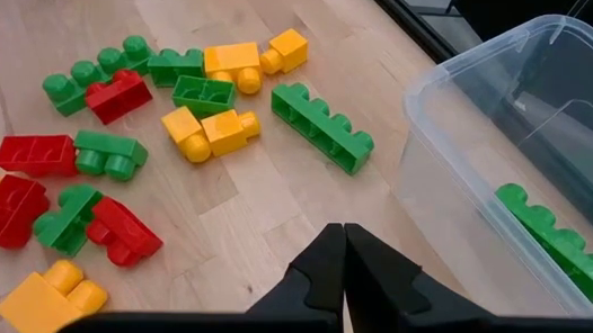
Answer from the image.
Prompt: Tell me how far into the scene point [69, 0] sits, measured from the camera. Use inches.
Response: 20.8 in.

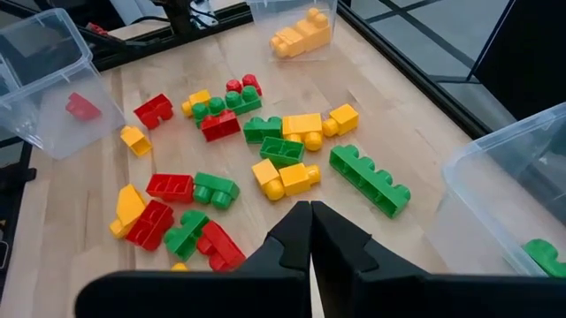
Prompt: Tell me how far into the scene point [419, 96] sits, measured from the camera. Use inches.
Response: 20.1 in.

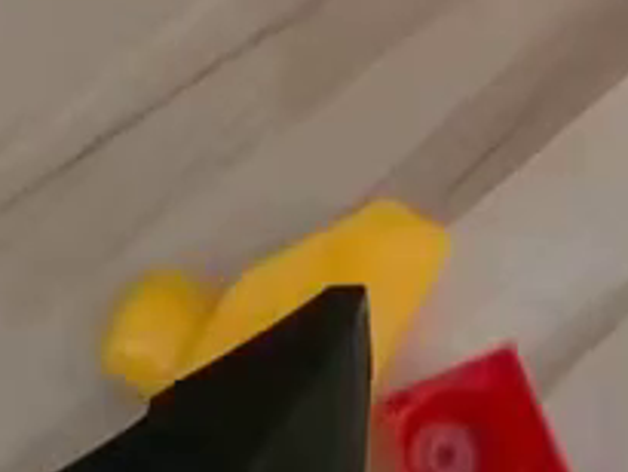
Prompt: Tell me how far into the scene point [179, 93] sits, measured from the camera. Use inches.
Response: 10.2 in.

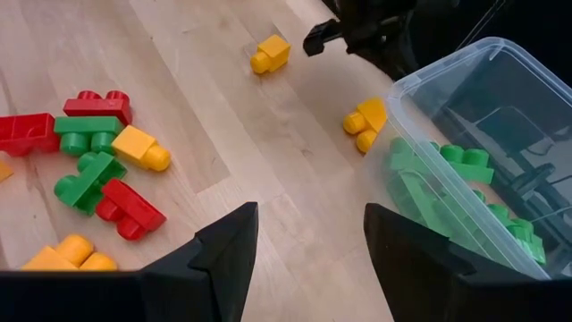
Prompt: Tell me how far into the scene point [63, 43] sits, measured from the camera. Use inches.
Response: 16.0 in.

